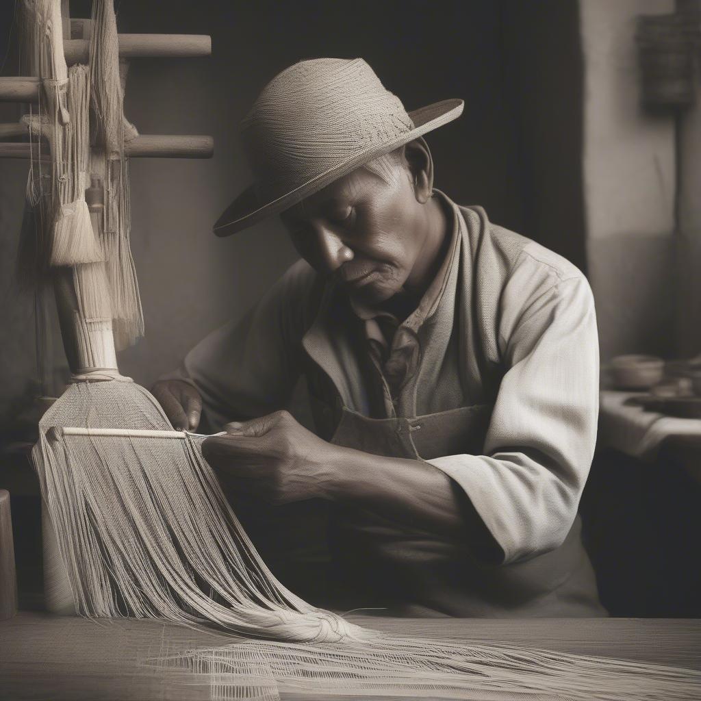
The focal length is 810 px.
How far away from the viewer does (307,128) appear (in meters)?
1.08

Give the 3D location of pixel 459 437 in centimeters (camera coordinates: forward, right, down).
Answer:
(123, 17, 13)

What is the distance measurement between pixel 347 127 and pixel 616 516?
33.6 inches

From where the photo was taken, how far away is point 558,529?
1118 mm

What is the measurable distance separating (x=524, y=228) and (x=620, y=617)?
0.67 meters

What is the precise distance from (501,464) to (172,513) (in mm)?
456

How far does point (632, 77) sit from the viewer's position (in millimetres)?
1346

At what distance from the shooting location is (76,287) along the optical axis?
1.14 meters

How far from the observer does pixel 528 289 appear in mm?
1190

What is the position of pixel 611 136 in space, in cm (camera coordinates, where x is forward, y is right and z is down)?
(137, 44, -36)

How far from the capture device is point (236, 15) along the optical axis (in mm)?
1381

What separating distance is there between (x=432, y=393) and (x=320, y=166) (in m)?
0.39

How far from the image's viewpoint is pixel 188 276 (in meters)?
1.47

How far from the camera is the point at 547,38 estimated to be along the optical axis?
4.50 feet

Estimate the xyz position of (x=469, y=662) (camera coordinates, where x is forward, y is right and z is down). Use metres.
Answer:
(1.04, 0.15, 0.40)

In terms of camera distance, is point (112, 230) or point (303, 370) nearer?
point (112, 230)

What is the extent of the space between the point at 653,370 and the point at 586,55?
0.55 meters

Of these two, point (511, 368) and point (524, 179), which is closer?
point (511, 368)

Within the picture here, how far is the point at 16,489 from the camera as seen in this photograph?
57.9 inches

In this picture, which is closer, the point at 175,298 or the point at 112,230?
the point at 112,230

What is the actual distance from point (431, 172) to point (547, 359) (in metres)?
0.33
